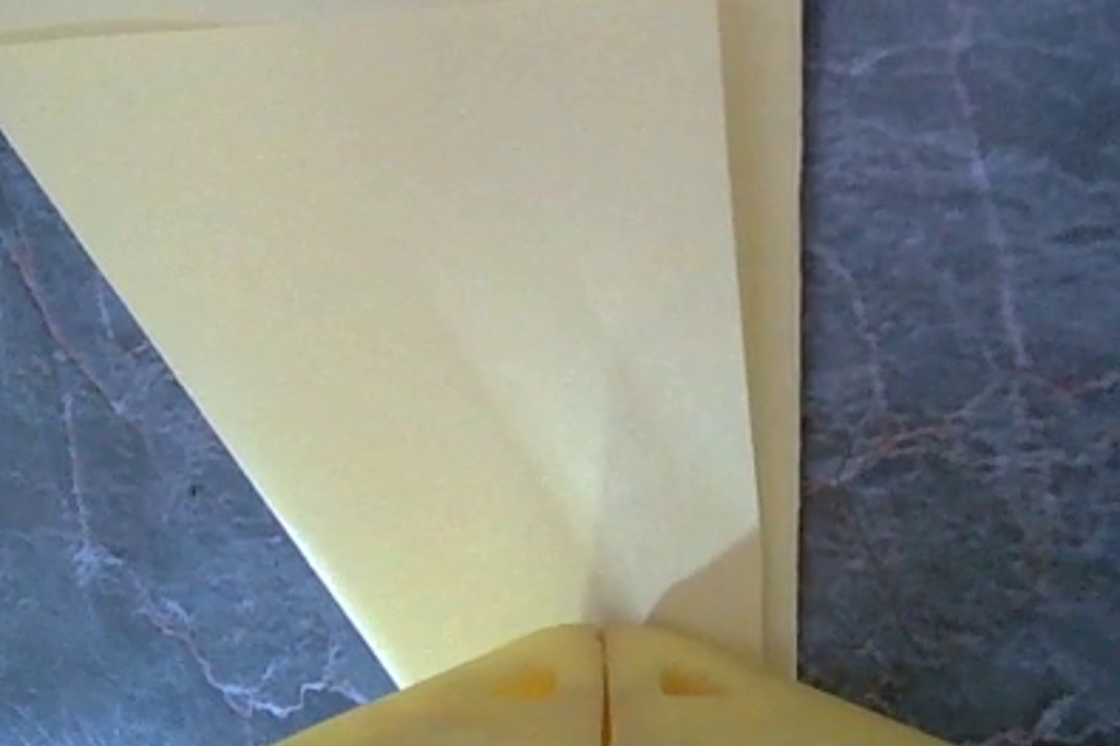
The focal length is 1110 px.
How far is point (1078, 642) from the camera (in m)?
0.08
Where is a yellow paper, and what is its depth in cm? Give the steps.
Position in the image: (463, 355)
Endpoints: (336, 22), (395, 674)
Apparent span = √((395 - 336)² + (674 - 22)²) = 655 px
Real span ≈ 6.1 cm
Depth = focal length × real span / apparent span = 1110 × 6.1 / 655 = 10.3 cm
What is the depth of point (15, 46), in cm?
12.0
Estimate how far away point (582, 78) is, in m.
0.09
